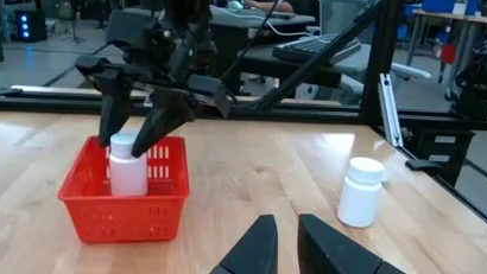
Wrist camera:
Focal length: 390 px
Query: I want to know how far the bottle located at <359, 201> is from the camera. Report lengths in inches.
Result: Roughly 16.4 in from the viewpoint.
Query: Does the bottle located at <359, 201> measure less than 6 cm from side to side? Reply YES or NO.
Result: YES
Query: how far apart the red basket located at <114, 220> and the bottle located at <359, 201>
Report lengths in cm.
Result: Approximately 25.1 cm.
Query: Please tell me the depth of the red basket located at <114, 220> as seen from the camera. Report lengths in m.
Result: Maybe 0.353 m.
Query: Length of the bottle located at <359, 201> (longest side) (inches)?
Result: Maybe 3.0 in.
